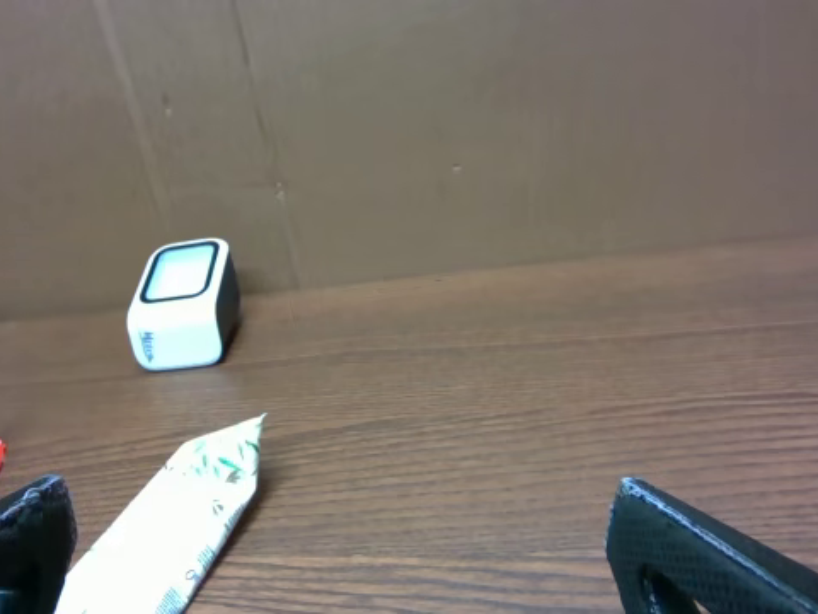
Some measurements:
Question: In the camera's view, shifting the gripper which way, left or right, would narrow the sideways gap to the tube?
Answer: Left.

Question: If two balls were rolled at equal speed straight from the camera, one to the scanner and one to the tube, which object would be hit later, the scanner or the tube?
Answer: The scanner.

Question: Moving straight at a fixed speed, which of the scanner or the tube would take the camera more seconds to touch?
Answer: The scanner.

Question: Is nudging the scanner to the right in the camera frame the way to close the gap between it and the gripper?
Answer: Yes.

